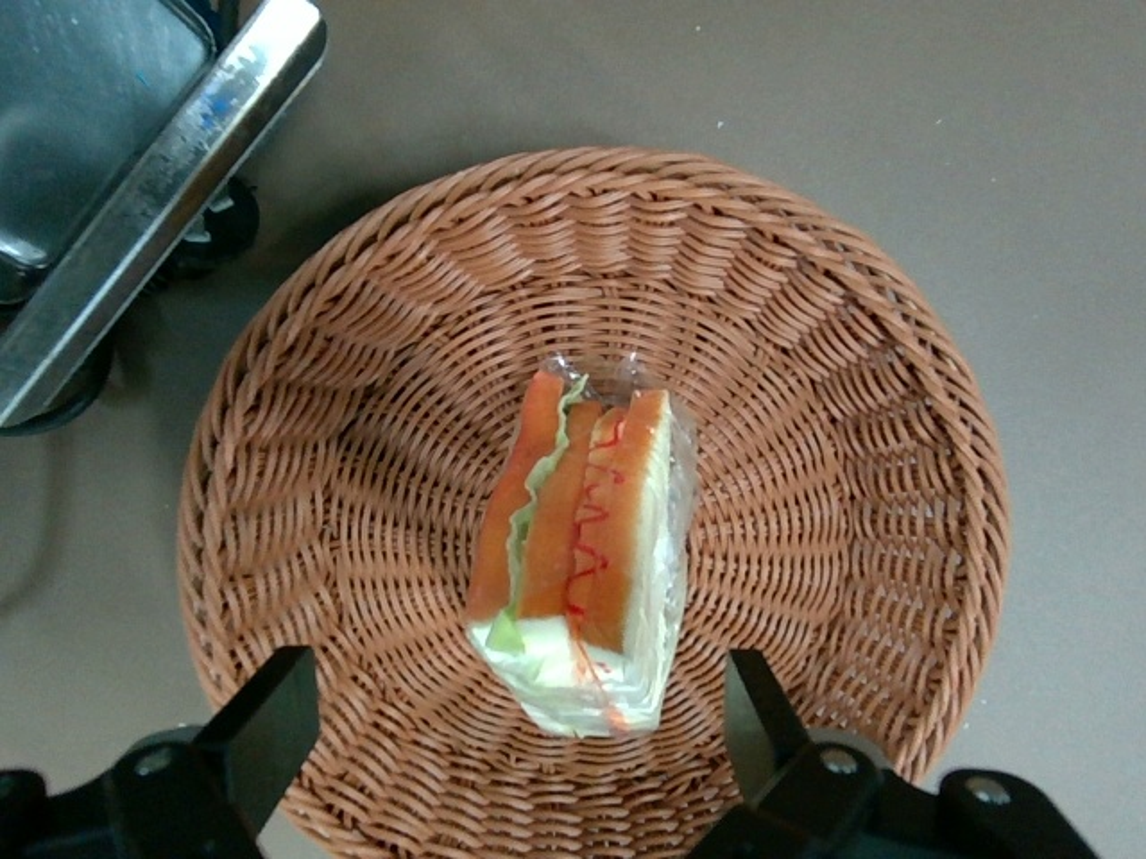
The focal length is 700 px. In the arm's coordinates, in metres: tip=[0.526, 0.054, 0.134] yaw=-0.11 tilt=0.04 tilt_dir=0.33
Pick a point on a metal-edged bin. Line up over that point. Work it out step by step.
Metal-edged bin: at (128, 199)
Spot straight below the gripper: (526, 652)
Error right in the picture ≈ -0.110 m
Error up in the picture ≈ 0.116 m
Picture right, in the arm's axes = (cos(yaw), sin(yaw)) = (cos(-0.11), sin(-0.11)) = (0.994, -0.110)
Picture up, in the arm's axes = (-sin(yaw), cos(yaw)) = (0.110, 0.994)
Move = error right × picture right + error up × picture up = -0.110 × (0.994, -0.110) + 0.116 × (0.110, 0.994) = (-0.097, 0.127) m
New position = tip + move = (0.526, 0.054) + (-0.097, 0.127) = (0.429, 0.181) m
Length of the move = √((-0.097)² + 0.127²) = 0.160 m
Lined up to begin with (within 0.02 m)? 0.160 ≥ 0.02, so no
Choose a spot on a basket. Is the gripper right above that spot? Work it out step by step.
Basket: at (323, 414)
Spot straight below the gripper: (526, 652)
Error right in the picture ≈ -0.078 m
Error up in the picture ≈ 0.048 m
Picture right, in the arm's axes = (cos(yaw), sin(yaw)) = (cos(-0.11), sin(-0.11)) = (0.994, -0.110)
Picture up, in the arm's axes = (-sin(yaw), cos(yaw)) = (0.110, 0.994)
Move = error right × picture right + error up × picture up = -0.078 × (0.994, -0.110) + 0.048 × (0.110, 0.994) = (-0.072, 0.056) m
New position = tip + move = (0.526, 0.054) + (-0.072, 0.056) = (0.454, 0.110) m
Length of the move = √((-0.072)² + 0.056²) = 0.091 m
Lined up (within 0.02 m)? 0.091 ≥ 0.02, so no
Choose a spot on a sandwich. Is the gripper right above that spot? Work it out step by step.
Sandwich: at (581, 546)
Spot straight below the gripper: (526, 652)
Error right in the picture ≈ 0.015 m
Error up in the picture ≈ 0.021 m
Picture right, in the arm's axes = (cos(yaw), sin(yaw)) = (cos(-0.11), sin(-0.11)) = (0.994, -0.110)
Picture up, in the arm's axes = (-sin(yaw), cos(yaw)) = (0.110, 0.994)
Move = error right × picture right + error up × picture up = 0.015 × (0.994, -0.110) + 0.021 × (0.110, 0.994) = (0.017, 0.019) m
New position = tip + move = (0.526, 0.054) + (0.017, 0.019) = (0.543, 0.073) m
Length of the move = √(0.017² + 0.019²) = 0.025 m
Lined up (within 0.02 m)? 0.025 ≥ 0.02, so no
